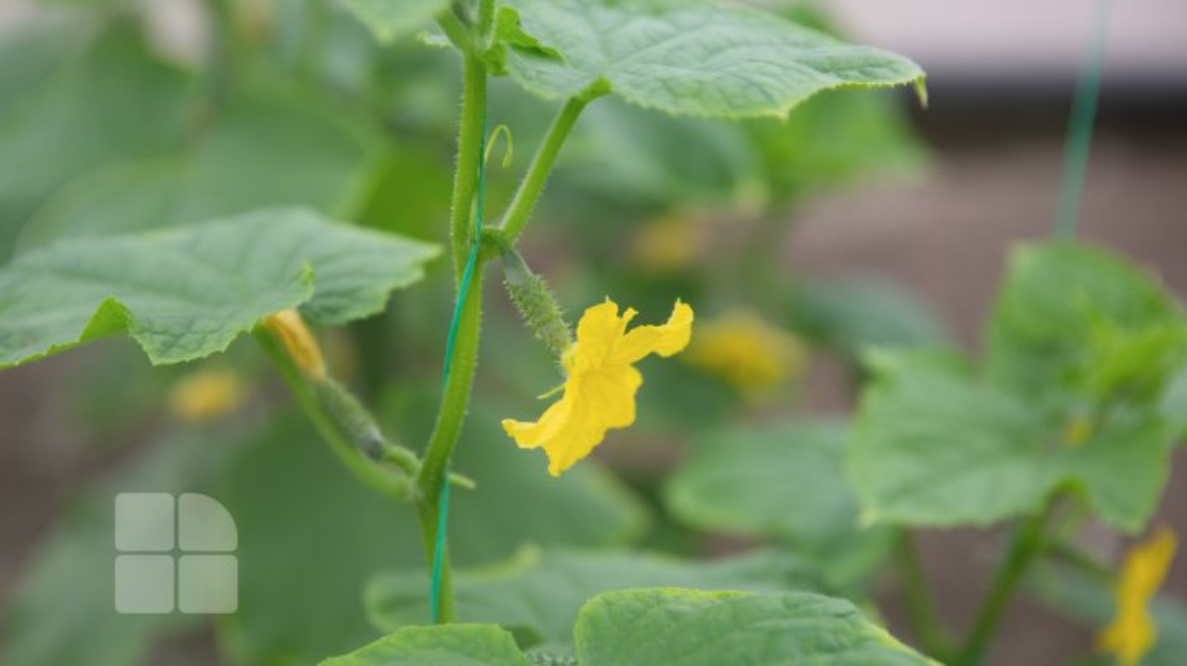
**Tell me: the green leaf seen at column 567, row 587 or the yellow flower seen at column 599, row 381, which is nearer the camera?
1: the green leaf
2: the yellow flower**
2

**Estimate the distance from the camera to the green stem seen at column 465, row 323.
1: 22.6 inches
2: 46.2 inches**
1

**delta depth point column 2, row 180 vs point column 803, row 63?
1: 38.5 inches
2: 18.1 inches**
2

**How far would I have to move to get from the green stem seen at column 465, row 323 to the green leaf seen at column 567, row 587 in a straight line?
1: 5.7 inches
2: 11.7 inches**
1

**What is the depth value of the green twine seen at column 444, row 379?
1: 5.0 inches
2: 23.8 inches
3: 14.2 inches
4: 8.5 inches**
2

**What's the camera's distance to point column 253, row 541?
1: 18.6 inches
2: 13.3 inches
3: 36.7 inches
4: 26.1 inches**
3

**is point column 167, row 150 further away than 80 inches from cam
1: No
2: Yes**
1

